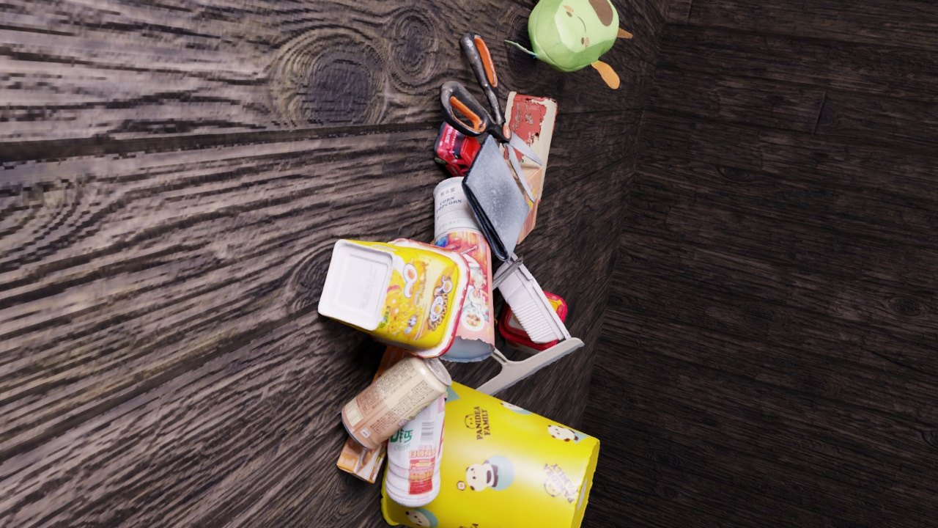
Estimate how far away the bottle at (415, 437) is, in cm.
80.6
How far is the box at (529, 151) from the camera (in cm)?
106.4
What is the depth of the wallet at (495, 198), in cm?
79.0
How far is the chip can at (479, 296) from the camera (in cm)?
78.9
